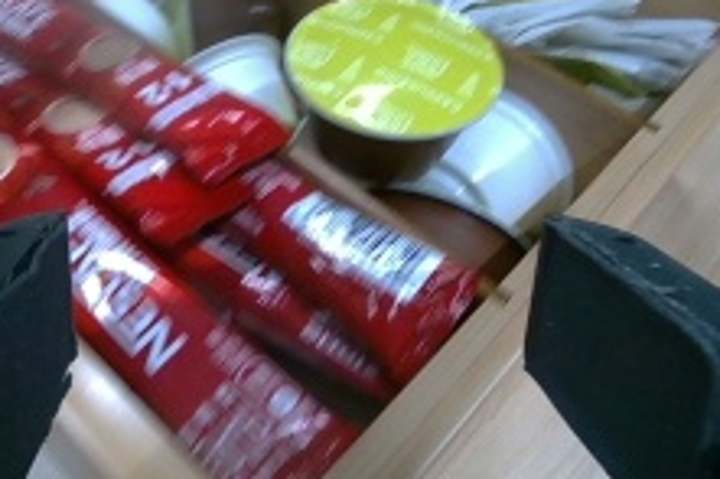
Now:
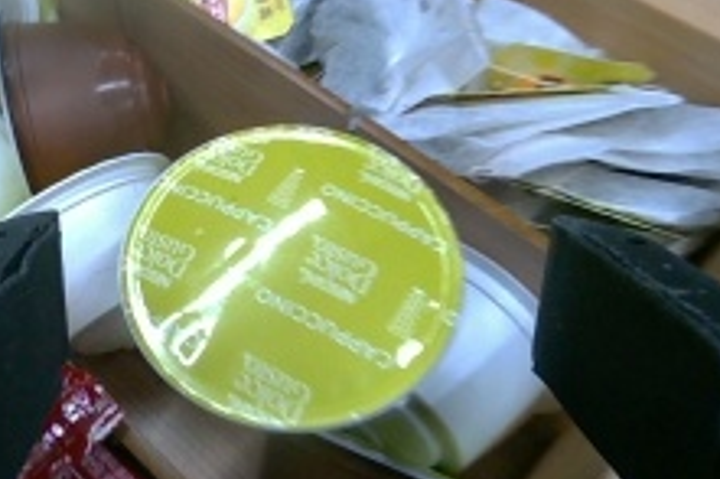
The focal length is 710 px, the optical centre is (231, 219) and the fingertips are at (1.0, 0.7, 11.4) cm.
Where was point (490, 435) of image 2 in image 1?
[512, 215]
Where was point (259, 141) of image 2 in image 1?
[369, 0]
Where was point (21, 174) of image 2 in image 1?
[189, 39]
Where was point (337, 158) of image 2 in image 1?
[419, 11]
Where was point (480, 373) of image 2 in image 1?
[506, 168]
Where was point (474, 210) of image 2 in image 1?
[506, 51]
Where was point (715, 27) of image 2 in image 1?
out of view
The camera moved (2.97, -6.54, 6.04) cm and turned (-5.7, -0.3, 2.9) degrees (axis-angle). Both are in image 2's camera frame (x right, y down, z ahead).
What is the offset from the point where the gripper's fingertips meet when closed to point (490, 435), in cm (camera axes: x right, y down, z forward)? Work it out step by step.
Match in image 1: (512, 215)
Lens distortion: small
Without the rotation = (512, 215) rotated by (5.7, 0.3, -2.9) degrees = (516, 130)
Parallax in y = 130 - 435 = -305 px
Pixels from centre = 130 - 219 = -89 px
Depth = (focal length · move down - pixels from centre · move ahead) / parallax = (710 · (-6.54) - (-89) · 6.04) / (-305) = (-4643.4 - (-537.56)) / (-305) = -4105.84 / (-305) = 13.5 cm
Right of the camera = (x - centre x) · depth / focal length = (490 - 231) · 13.5 / 710 = 4.9 cm
Down from the camera = (y - centre y) · depth / focal length = (435 - 219) · 13.5 / 710 = 4.1 cm
Offset = (right, down, depth) - fingertips = (4.9, 4.1, 13.5) - (1.0, 0.7, 11.4) = (3.9, 3.4, 2.1) cm
Would the fingertips close on that exact spot? no
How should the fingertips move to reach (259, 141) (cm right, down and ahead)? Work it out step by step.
Match in image 1: (369, 0)
Lens distortion: small
Without the rotation = (369, 0) rotated by (5.7, 0.3, -2.9) degrees = (365, -88)
Parallax in y = -88 - 141 = -229 px
Pixels from centre = -88 - 219 = -307 px
Depth = (focal length · move down - pixels from centre · move ahead) / parallax = (710 · (-6.54) - (-307) · 6.04) / (-229) = (-4643.4 - (-1854.28)) / (-229) = -2789.12 / (-229) = 12.2 cm
Right of the camera = (x - centre x) · depth / focal length = (259 - 231) · 12.2 / 710 = 0.5 cm
Down from the camera = (y - centre y) · depth / focal length = (141 - 219) · 12.2 / 710 = -1.3 cm
Offset = (right, down, depth) - fingertips = (0.5, -1.3, 12.2) - (1.0, 0.7, 11.4) = (-0.5, -2.0, 0.8) cm
Would the fingertips close on that exact spot? maybe
